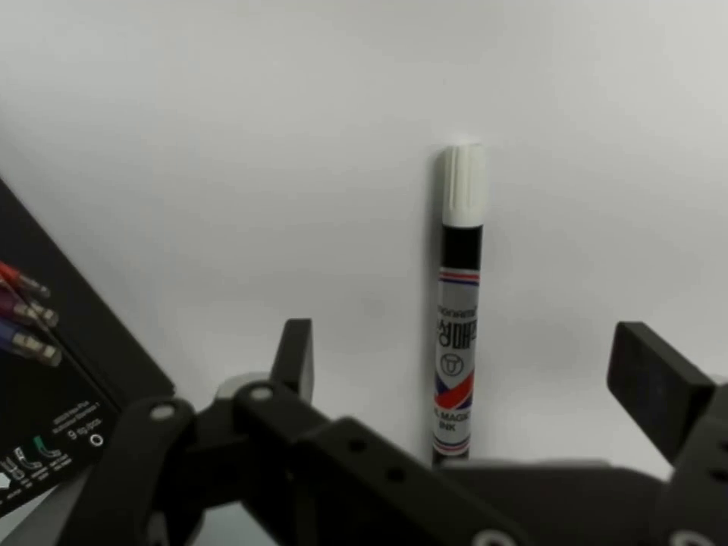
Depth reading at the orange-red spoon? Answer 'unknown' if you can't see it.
unknown

Tell me the distance between the camera and the marker. Answer 'unknown' if you can't see it.
8.2 in

What's the camera's distance to pixel (525, 494)?
3.5 in

